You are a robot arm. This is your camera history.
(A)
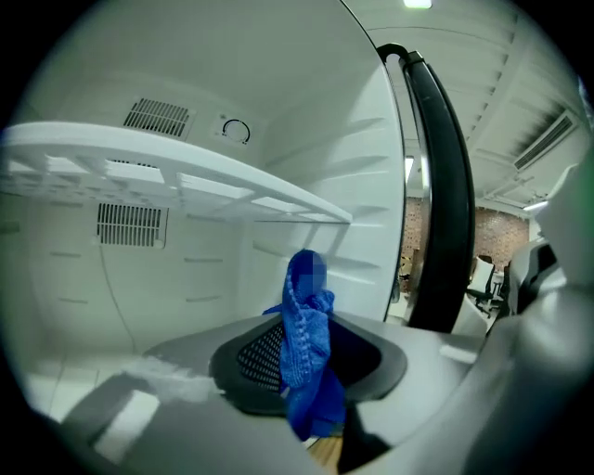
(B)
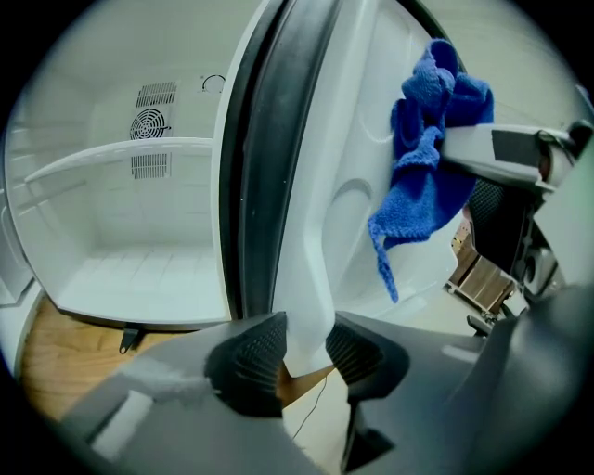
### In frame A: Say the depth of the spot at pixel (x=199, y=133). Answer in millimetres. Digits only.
141

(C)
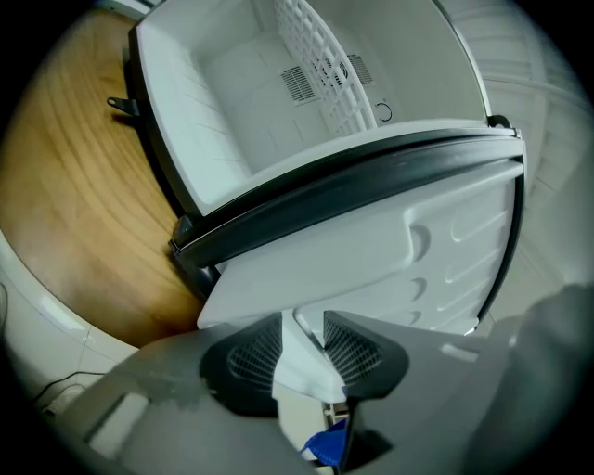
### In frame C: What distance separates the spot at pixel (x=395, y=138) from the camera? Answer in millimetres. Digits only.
70

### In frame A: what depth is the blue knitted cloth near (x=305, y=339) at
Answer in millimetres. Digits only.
77

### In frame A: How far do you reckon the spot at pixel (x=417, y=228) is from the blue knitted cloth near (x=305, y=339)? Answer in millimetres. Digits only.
4115

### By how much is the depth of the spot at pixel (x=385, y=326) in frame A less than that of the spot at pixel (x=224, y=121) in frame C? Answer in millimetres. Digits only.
150

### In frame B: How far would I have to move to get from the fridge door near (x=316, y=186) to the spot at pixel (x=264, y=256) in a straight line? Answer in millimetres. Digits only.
51

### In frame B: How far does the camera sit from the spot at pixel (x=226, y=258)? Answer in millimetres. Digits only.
82

